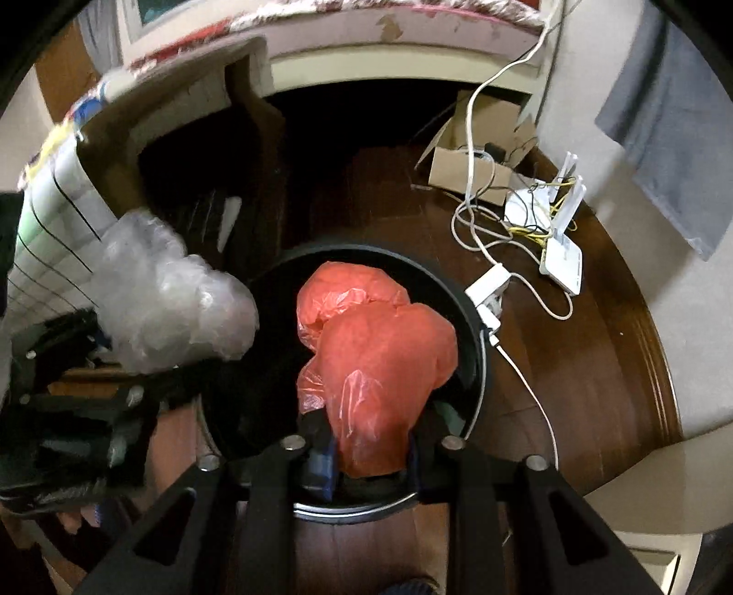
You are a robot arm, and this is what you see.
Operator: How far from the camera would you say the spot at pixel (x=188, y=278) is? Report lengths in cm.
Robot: 10.3
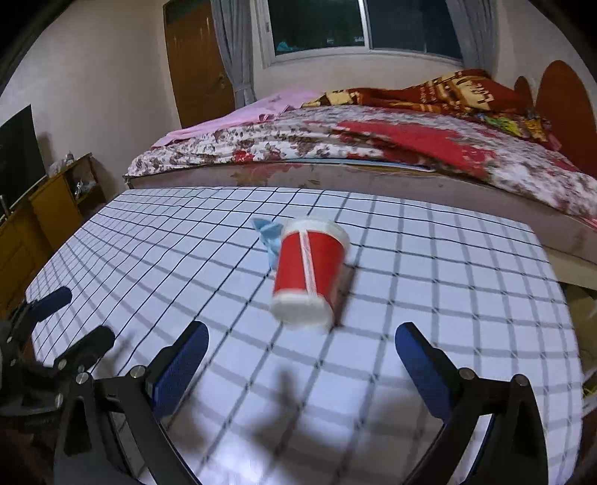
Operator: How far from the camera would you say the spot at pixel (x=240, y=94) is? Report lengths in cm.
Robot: 154.6
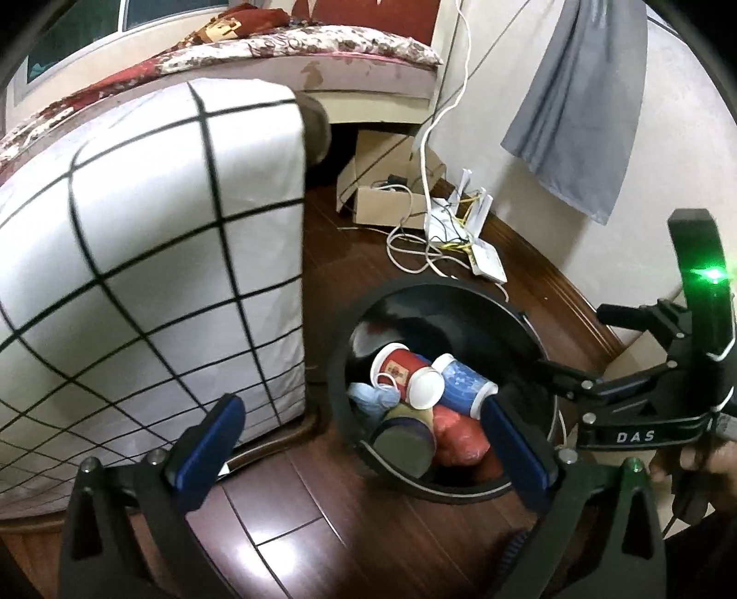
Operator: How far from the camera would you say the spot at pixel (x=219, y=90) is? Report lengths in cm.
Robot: 6.9
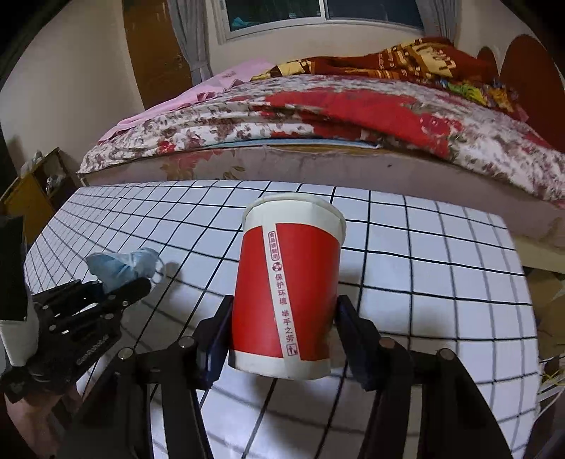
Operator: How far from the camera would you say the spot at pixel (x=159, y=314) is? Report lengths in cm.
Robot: 17.9
